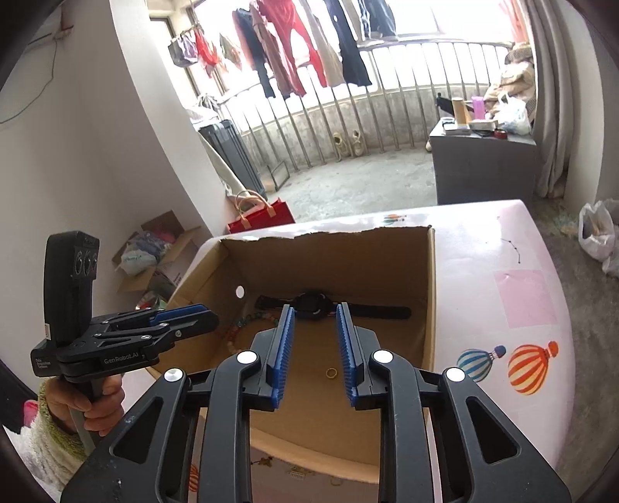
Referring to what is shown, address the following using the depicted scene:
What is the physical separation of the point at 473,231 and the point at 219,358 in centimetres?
46.4

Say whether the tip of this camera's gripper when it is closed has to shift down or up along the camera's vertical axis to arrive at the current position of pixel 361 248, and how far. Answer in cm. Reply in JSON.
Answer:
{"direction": "up", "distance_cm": 4.3}

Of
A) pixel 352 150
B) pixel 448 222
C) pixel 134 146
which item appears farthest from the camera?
pixel 352 150

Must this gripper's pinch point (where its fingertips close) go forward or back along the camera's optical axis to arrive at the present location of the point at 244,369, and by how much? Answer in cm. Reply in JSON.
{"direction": "back", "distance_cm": 5.8}

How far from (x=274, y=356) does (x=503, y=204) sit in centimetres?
51.4

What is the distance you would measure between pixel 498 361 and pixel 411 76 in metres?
2.189

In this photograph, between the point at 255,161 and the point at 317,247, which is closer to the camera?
the point at 317,247

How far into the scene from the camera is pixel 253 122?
207.2 centimetres

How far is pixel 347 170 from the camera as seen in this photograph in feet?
6.374

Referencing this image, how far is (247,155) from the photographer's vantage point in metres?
1.662

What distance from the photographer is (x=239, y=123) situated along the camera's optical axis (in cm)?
209.6

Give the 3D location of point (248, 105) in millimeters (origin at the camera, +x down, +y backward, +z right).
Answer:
(-1473, -1948, -663)

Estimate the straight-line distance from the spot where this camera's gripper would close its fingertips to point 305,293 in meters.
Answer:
0.221

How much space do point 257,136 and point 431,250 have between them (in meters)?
2.415

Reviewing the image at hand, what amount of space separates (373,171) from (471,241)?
1.596 metres

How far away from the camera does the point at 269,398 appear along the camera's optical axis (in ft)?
0.213

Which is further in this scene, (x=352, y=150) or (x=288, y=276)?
(x=352, y=150)

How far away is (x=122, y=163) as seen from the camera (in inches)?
36.67

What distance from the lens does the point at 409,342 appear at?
0.251 meters

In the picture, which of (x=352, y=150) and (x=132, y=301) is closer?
(x=132, y=301)

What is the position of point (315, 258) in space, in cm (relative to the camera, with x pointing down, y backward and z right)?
(0.5, -30.0, -0.1)

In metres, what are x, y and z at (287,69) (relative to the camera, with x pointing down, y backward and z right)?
(-1.260, -1.244, -0.196)

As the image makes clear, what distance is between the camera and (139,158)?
2.981 ft

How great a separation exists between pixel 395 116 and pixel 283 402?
2.241 m

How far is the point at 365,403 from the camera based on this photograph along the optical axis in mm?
63

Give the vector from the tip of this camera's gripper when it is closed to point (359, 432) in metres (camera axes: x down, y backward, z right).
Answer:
(0.146, -0.062, 0.044)

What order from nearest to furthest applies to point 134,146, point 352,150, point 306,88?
point 134,146
point 306,88
point 352,150
